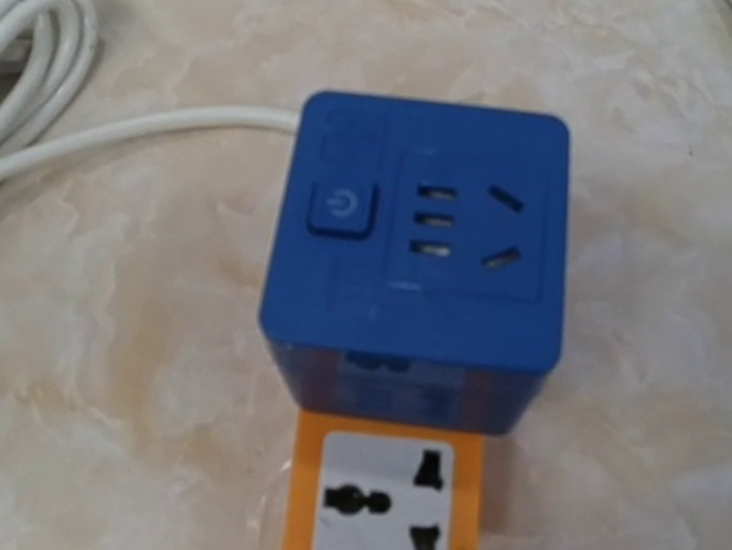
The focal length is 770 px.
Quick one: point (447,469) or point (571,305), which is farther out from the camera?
point (571,305)
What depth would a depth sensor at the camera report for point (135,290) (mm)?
246 mm
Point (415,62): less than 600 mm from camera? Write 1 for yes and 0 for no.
1
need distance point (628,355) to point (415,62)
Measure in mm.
132 mm
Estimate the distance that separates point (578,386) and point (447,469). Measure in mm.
63 mm
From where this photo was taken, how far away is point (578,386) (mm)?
234 mm
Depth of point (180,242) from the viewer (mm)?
253 mm
